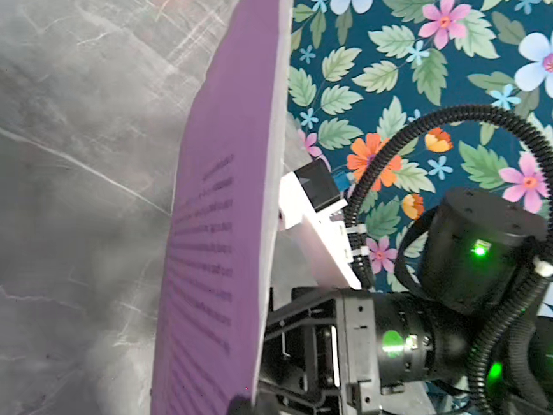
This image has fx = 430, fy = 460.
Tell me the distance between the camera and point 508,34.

Its depth is about 0.57 m.

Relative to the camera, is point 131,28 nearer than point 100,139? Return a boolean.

false

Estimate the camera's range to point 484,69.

The camera is 0.59 m from point 484,69.

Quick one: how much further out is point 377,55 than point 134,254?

Estimated 0.30 m.

